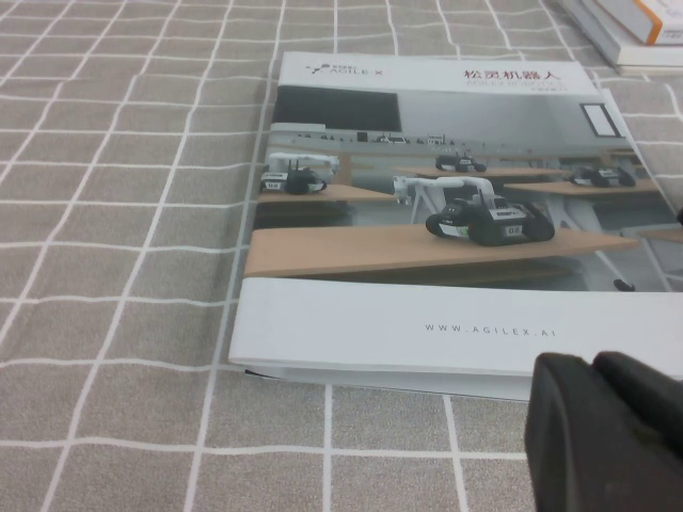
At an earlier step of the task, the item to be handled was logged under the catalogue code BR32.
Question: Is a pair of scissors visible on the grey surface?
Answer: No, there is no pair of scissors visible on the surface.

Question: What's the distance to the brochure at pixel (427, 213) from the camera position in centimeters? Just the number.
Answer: 31.1

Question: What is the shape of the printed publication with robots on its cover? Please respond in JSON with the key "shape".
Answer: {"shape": "rectangular"}

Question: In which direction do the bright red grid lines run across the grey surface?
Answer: The grid lines on the grey surface are white rather than red, and they run in two crossing directions.

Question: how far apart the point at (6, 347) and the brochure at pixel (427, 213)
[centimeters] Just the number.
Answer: 19.9

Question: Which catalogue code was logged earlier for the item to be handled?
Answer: Catalogue code BR32.

